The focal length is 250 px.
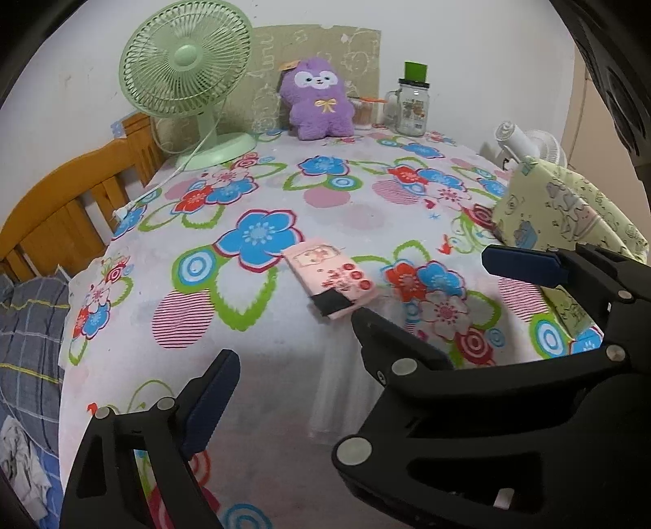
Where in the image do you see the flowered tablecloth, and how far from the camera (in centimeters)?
[326,195], 27.8 centimeters

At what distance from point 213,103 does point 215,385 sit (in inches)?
16.58

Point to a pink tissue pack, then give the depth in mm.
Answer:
(332,281), 168 mm

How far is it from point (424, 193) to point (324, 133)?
0.884ft

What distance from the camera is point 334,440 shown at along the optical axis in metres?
0.117

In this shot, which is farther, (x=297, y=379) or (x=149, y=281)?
(x=149, y=281)

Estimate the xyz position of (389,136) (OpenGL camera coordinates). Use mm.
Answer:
(134, 326, -471)

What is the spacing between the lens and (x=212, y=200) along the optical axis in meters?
0.284

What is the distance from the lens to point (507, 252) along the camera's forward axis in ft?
0.384

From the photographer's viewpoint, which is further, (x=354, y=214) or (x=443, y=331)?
(x=354, y=214)

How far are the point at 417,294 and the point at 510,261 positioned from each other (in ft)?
0.258

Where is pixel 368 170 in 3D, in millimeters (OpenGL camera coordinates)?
(57, 163, -328)

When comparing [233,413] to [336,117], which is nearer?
[233,413]

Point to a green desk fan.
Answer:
[187,81]

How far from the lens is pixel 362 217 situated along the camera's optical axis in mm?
248

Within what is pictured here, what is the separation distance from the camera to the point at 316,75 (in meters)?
0.387

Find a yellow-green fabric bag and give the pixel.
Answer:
(570, 212)

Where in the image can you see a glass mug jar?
(413, 108)

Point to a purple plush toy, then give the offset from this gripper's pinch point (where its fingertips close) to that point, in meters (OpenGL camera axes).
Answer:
(315, 100), offset (-0.024, 0.396, -0.264)

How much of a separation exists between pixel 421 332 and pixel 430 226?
131 mm

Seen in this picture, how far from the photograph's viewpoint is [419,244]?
22.0cm

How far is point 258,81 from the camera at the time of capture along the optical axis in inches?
16.48

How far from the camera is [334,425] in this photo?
12.2 cm
